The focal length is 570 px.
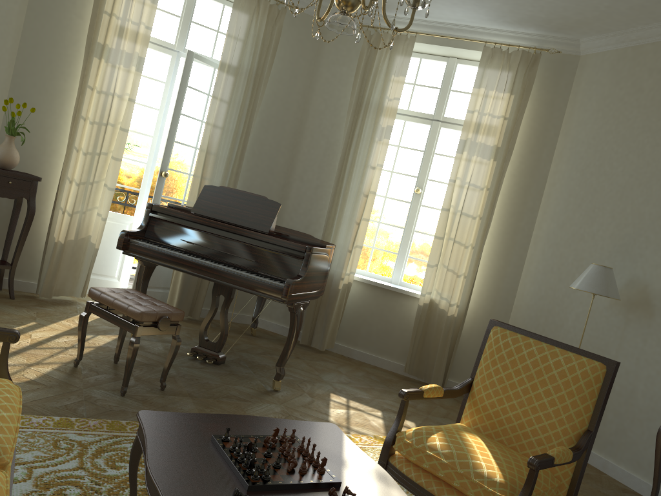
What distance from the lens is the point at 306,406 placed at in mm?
4247

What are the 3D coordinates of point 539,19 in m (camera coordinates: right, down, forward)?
(1.90, -2.07, 5.19)

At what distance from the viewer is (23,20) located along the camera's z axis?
515 cm

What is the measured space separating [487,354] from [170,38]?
15.7 feet

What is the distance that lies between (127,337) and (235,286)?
1299 mm

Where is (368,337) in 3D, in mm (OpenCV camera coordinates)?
(401, 950, 6085)

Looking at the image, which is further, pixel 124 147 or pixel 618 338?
pixel 124 147

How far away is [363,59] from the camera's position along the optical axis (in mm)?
5981

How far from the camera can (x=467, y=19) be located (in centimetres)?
559

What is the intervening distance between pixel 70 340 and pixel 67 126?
219cm

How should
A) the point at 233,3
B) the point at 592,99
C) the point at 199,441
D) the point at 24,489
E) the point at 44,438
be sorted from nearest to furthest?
the point at 199,441, the point at 24,489, the point at 44,438, the point at 592,99, the point at 233,3

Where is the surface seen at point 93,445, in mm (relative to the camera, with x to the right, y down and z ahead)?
(-1187, 987, 2865)

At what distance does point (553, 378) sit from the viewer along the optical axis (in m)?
2.66

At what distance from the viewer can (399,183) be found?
635cm

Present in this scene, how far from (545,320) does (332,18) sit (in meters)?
3.90

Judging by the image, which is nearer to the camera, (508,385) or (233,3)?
(508,385)

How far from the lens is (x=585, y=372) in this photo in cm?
258

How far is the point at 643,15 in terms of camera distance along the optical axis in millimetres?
4630

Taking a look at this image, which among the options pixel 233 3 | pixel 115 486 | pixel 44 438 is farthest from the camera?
pixel 233 3

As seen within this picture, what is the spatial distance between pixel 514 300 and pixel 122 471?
4083 millimetres

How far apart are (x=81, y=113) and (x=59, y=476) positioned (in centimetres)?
379

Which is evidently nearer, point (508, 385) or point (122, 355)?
point (508, 385)

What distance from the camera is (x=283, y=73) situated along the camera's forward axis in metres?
6.23
